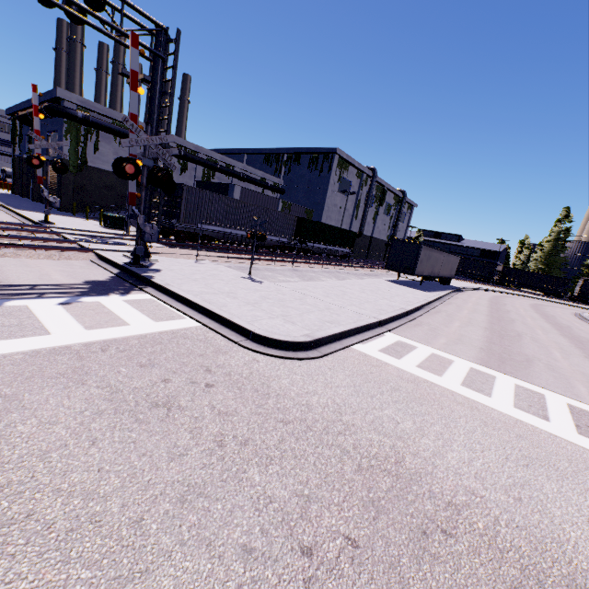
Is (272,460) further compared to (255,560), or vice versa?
(272,460)

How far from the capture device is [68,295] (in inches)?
298

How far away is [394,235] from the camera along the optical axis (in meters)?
67.2

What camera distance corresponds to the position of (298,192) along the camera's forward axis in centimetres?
4869

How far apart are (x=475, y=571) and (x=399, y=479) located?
1026 mm

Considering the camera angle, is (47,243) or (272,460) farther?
(47,243)

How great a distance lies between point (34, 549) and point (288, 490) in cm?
213

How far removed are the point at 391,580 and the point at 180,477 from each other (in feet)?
7.09

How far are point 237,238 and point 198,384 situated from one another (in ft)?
67.5

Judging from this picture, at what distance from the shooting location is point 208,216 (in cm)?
2172

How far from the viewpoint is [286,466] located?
351 centimetres

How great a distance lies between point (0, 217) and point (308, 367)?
23460 millimetres

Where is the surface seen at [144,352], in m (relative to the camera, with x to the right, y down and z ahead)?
(-2.81, 1.08, 5.51)

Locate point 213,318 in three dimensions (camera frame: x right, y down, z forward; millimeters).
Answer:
(-2129, 645, 7785)

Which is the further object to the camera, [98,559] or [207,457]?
[207,457]

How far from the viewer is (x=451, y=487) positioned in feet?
12.1

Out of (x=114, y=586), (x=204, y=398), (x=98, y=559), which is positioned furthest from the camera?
(x=204, y=398)

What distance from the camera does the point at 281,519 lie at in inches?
112

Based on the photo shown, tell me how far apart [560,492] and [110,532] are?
17.7 feet

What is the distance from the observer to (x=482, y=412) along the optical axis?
19.1 ft

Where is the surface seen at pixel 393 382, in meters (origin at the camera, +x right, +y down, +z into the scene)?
(2.14, 1.90, 6.37)

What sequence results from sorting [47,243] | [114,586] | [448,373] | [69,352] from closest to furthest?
[114,586] < [69,352] < [448,373] < [47,243]

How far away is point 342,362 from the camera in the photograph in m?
6.91
